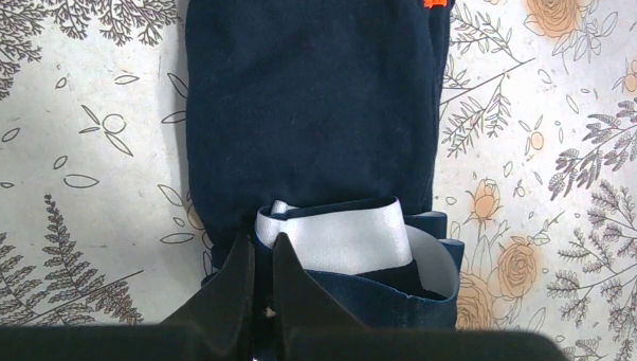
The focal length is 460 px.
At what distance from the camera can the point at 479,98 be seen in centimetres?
22.0

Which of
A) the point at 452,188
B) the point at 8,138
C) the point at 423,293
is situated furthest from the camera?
the point at 452,188

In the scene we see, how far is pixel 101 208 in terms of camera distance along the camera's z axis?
13.7 cm

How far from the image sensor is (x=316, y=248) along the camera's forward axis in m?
0.148

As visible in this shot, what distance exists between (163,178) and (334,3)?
0.079 metres

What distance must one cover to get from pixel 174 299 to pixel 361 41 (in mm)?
105

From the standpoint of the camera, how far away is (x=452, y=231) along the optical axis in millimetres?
209

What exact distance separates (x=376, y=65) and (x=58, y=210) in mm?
111

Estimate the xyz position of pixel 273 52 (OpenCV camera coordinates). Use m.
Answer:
(-0.014, -0.040, 0.141)

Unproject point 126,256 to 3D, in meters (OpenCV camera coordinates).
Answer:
(-0.062, 0.024, 0.140)

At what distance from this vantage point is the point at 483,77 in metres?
0.221

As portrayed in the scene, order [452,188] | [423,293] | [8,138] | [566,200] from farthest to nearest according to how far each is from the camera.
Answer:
[566,200]
[452,188]
[423,293]
[8,138]

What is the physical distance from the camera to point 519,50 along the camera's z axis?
23.4 cm

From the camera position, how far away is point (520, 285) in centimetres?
23.0

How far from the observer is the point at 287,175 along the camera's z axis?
14.6cm

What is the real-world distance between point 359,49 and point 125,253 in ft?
0.330

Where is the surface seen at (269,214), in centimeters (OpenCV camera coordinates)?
(-1.6, 1.1, 14.6)

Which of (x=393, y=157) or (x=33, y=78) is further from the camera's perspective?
(x=393, y=157)

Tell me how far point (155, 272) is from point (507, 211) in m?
0.166

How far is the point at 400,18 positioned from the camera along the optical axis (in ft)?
0.496

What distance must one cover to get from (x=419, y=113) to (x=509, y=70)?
0.095 m

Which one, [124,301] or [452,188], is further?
[452,188]

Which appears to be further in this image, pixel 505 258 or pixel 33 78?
pixel 505 258
